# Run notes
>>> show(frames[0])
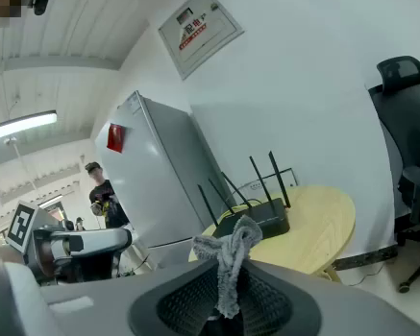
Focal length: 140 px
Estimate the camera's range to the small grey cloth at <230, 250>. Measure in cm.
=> Approx. 9.5 cm.
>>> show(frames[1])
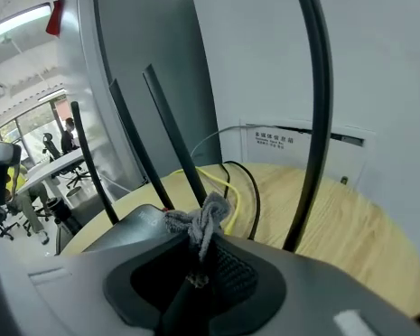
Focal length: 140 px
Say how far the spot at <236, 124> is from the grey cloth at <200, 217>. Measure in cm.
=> Approx. 34.8 cm.
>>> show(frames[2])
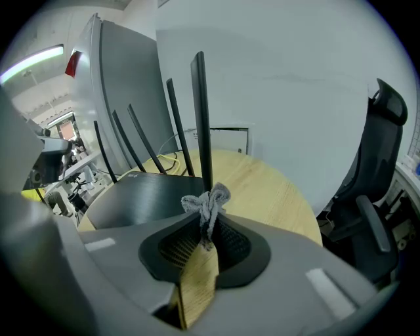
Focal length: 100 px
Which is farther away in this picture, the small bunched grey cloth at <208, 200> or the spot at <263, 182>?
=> The spot at <263, 182>.
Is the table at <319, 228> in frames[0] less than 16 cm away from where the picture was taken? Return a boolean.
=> False
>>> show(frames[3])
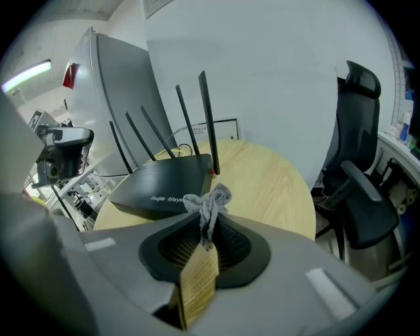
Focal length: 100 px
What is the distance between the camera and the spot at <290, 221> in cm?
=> Approx. 11.2 cm.
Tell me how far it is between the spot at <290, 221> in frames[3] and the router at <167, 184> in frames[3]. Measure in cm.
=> Approx. 21.6 cm.
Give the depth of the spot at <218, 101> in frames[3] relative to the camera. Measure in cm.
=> Approx. 40.6 cm.
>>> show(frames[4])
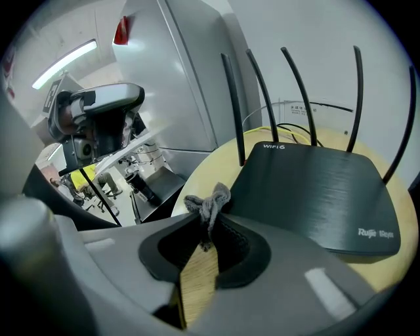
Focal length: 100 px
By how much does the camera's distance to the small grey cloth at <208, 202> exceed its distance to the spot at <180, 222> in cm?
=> Approx. 3.0 cm.
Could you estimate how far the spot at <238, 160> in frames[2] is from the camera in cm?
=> Approx. 32.0 cm.
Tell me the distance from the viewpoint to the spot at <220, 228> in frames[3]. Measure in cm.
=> Approx. 8.5 cm.
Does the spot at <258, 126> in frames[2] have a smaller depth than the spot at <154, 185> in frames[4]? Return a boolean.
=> True
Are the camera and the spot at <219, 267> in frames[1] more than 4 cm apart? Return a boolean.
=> True
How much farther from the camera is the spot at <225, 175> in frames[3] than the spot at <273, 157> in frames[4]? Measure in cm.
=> 9.4 cm.
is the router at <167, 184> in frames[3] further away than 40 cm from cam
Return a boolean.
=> False
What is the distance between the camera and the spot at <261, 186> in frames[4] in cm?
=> Approx. 11.2 cm.
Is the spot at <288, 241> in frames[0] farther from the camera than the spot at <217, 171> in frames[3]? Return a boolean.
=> True
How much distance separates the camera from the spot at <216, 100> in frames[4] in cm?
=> Approx. 35.0 cm.
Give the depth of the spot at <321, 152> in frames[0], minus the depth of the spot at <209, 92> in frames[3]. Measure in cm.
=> 18.4 cm.
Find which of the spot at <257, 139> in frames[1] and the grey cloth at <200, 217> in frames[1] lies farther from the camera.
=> The spot at <257, 139> in frames[1].
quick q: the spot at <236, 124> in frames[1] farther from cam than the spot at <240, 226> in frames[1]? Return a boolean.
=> True
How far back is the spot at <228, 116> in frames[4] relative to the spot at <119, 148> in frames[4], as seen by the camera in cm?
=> Approx. 31.6 cm.
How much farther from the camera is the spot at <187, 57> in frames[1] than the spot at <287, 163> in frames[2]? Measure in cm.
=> 11.5 cm.
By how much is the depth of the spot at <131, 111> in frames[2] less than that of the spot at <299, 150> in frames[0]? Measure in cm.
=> 45.9 cm.
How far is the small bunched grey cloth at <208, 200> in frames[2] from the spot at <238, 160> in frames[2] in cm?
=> Approx. 23.9 cm.
